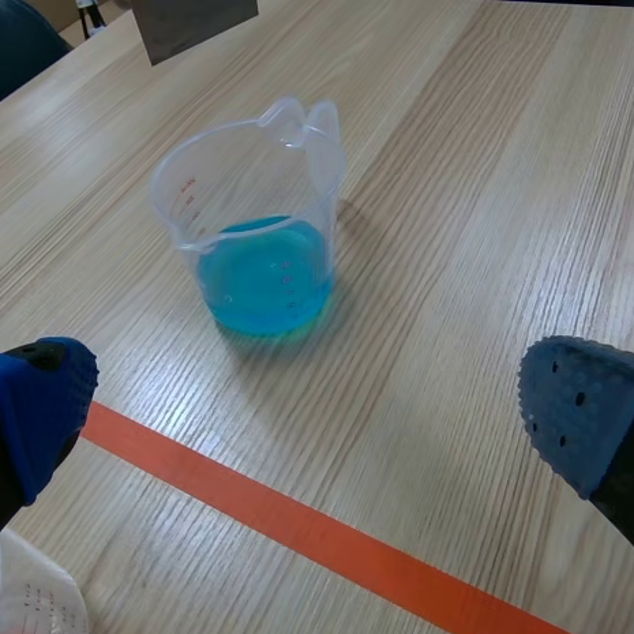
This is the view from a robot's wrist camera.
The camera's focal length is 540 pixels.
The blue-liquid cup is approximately 0.076 metres in width.
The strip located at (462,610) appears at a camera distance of 0.203 metres.
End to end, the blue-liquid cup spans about 0.110 metres.
